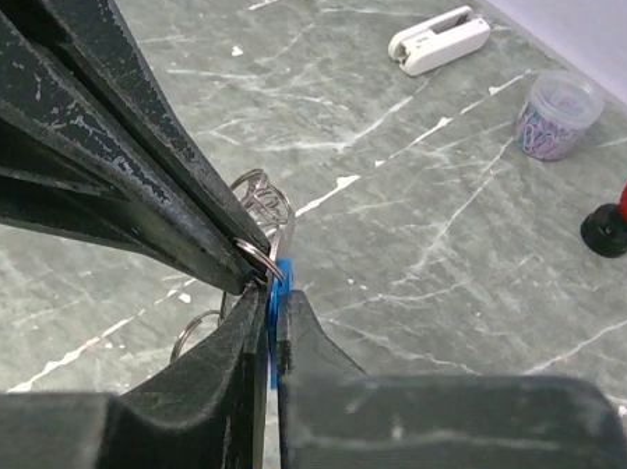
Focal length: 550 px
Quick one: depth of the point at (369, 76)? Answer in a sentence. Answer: In camera coordinates, the point at (369, 76) has a depth of 52.9 centimetres.
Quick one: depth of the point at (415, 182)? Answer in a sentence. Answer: In camera coordinates, the point at (415, 182) has a depth of 46.9 centimetres.
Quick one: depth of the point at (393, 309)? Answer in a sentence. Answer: In camera coordinates, the point at (393, 309) has a depth of 40.6 centimetres.
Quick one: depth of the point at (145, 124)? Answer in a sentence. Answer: In camera coordinates, the point at (145, 124) has a depth of 11.5 centimetres.
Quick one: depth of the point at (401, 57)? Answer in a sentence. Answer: In camera coordinates, the point at (401, 57) has a depth of 53.3 centimetres.
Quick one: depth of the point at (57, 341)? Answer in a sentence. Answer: In camera coordinates, the point at (57, 341) has a depth of 36.4 centimetres.
